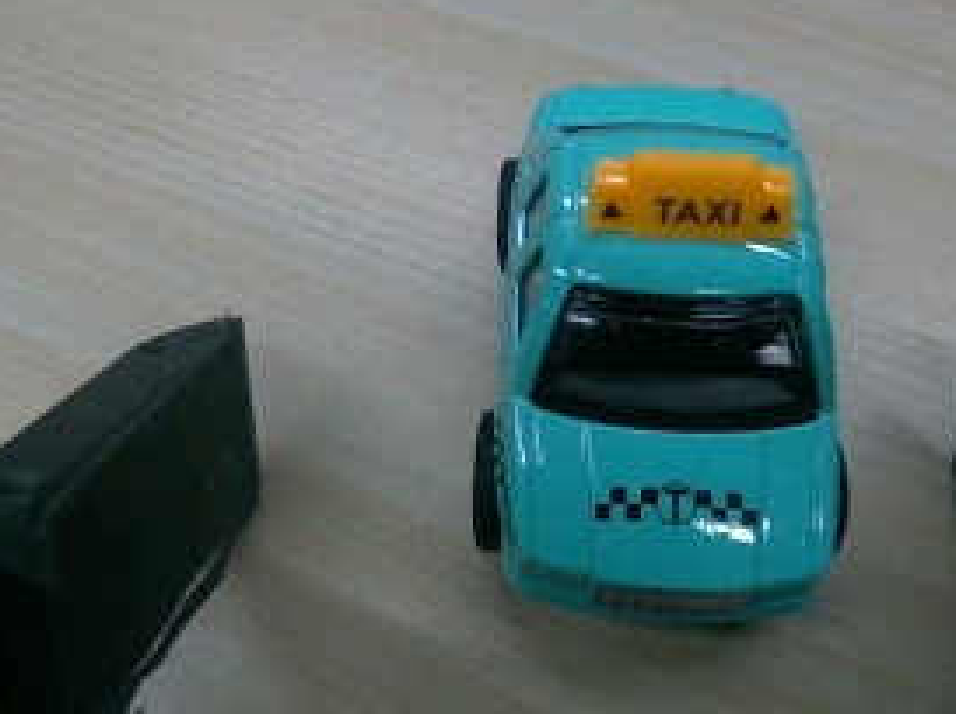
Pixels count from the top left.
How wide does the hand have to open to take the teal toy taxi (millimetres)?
34 millimetres.
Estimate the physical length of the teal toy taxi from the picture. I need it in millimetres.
58 millimetres.
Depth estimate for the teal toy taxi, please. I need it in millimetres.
74 millimetres.
